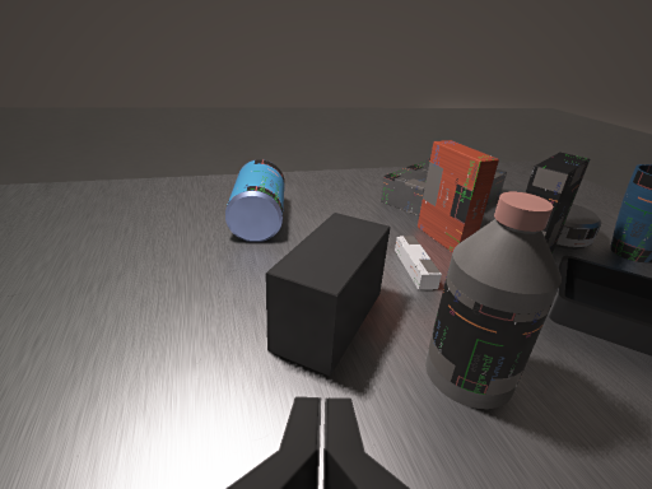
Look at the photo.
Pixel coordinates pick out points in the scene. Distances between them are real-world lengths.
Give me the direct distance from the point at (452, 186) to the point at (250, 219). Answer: 239 millimeters
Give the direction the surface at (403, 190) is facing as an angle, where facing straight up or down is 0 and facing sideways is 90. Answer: 89 deg
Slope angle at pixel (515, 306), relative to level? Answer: 90 deg
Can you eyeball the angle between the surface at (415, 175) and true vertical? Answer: 90 deg
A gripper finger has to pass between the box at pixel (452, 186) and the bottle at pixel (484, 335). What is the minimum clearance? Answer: 153 millimeters
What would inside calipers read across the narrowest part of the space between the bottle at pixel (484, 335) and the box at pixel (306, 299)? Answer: 61 millimeters
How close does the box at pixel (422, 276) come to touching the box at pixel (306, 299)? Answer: 42 millimeters
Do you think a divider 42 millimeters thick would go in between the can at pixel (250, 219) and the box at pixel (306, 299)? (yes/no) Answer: yes
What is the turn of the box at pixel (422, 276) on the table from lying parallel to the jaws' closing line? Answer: 80 deg
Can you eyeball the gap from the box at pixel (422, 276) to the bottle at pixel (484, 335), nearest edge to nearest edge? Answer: 75 millimeters
